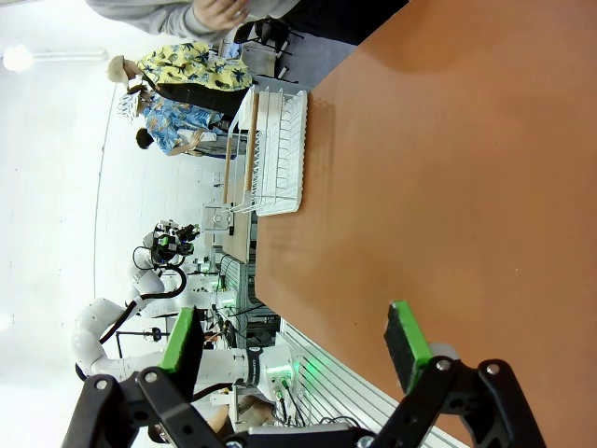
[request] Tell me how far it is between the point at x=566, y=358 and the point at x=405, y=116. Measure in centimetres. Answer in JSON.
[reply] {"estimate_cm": 37.7}
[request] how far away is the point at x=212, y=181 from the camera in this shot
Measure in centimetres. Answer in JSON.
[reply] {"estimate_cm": 515.4}
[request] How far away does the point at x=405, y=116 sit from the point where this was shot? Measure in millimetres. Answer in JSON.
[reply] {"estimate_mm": 455}
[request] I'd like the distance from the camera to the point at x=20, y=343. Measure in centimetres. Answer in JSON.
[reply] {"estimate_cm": 355.2}
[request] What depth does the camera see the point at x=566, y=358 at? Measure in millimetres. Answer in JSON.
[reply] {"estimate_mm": 208}
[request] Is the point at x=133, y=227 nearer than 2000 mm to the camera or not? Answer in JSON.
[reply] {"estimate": false}
